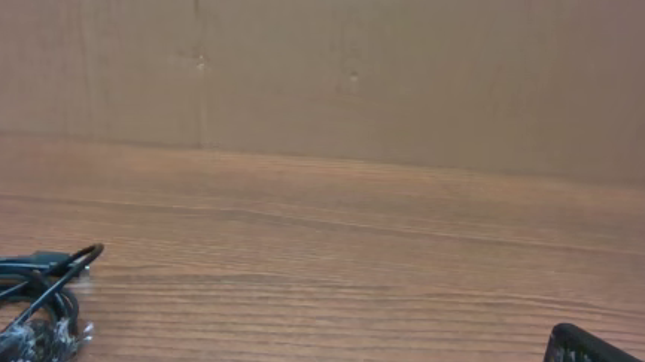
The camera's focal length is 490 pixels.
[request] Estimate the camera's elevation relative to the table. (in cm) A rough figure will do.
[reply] The camera is at 26 cm.
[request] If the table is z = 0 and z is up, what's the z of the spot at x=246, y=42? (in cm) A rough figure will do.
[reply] It's 14 cm up.
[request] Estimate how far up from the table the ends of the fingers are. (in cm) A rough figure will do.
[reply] The tips are 19 cm up.
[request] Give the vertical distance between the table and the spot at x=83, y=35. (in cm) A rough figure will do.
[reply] Its height is 14 cm.
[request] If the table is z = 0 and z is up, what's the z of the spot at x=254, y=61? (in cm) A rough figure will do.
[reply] Its height is 12 cm.
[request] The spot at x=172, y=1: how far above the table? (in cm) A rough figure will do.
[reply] It's 19 cm up.
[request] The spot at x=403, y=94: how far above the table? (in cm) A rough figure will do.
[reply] Its height is 9 cm.
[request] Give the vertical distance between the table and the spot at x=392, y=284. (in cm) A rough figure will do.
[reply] Its height is 0 cm.
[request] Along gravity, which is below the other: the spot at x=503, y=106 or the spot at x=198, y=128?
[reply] It's the spot at x=198, y=128.
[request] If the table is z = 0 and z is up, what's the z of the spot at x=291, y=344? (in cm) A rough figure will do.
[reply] Its height is 0 cm.
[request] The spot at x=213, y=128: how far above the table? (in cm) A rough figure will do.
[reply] Its height is 3 cm.
